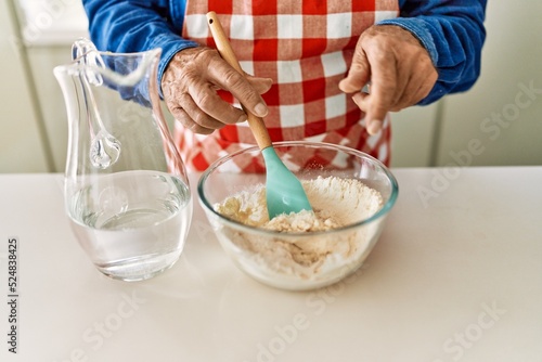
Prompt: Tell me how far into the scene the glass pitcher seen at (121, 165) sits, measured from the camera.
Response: 89.6 cm

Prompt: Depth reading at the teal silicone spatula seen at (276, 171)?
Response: 94.1 cm

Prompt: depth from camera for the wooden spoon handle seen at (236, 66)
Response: 95.5 cm

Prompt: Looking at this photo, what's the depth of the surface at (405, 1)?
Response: 116.1 cm

